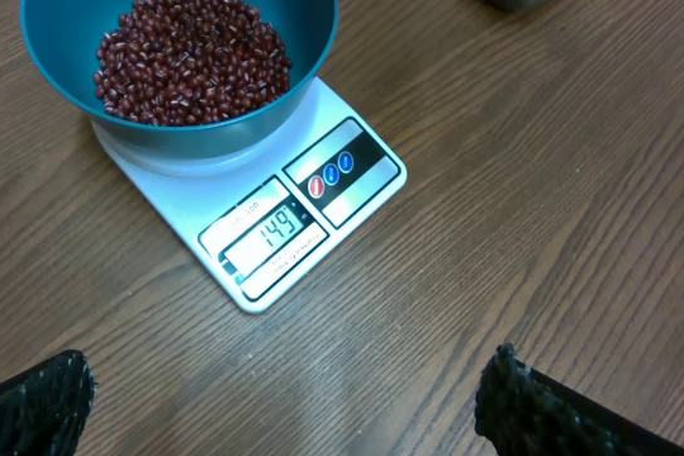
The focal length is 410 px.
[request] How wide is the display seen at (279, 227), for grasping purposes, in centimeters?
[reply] 2.1 centimeters.
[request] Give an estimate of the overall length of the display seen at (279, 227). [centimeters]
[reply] 5.2 centimeters.
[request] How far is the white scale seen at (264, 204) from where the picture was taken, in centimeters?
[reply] 27.1 centimeters.
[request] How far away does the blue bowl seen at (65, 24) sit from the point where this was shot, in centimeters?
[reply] 24.0 centimeters.
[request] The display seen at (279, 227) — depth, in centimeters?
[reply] 26.9 centimeters.
